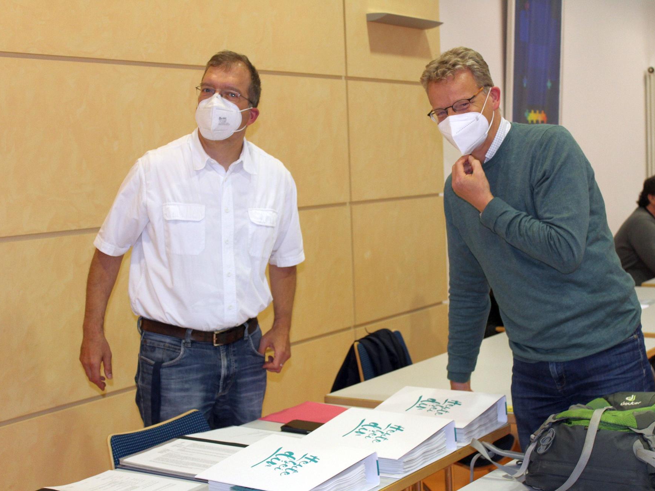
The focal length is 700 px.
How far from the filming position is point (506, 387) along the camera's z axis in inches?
96.6

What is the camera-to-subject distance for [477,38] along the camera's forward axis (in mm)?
5053

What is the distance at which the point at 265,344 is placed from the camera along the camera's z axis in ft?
7.47

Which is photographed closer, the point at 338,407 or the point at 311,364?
the point at 338,407

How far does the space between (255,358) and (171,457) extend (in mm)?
629

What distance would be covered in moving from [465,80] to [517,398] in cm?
84

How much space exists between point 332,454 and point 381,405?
431 mm

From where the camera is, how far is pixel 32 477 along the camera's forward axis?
102 inches

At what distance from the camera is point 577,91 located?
20.6 ft

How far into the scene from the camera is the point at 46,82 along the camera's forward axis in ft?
8.48

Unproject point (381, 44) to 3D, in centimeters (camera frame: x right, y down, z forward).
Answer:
(30, -114, 395)

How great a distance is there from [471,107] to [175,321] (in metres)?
1.03

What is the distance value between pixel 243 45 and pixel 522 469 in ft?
7.89

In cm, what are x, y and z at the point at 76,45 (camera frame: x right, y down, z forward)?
(-95, -76, 266)

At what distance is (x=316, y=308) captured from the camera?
3634 mm

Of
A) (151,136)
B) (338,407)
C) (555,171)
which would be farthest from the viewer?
(151,136)

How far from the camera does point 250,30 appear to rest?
326 cm

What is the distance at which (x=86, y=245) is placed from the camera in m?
2.73

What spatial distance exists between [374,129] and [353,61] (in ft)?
1.29

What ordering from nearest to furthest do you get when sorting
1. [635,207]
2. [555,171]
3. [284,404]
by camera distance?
1. [555,171]
2. [284,404]
3. [635,207]

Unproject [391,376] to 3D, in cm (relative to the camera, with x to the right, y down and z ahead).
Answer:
(24, 50, 266)

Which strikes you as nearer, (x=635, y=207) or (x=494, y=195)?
(x=494, y=195)

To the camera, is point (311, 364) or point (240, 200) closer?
point (240, 200)
